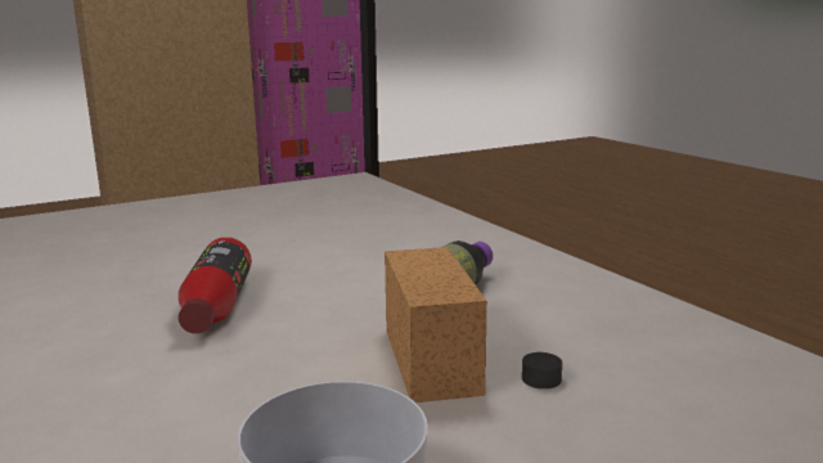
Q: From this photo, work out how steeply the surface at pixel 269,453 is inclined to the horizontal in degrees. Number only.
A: 86
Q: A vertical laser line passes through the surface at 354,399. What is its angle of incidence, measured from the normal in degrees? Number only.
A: 86
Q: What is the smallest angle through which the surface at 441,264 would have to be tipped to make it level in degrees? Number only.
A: 0
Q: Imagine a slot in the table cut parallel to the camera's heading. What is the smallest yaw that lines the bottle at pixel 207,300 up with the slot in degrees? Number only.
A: 3
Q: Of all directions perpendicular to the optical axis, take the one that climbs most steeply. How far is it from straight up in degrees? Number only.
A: 17
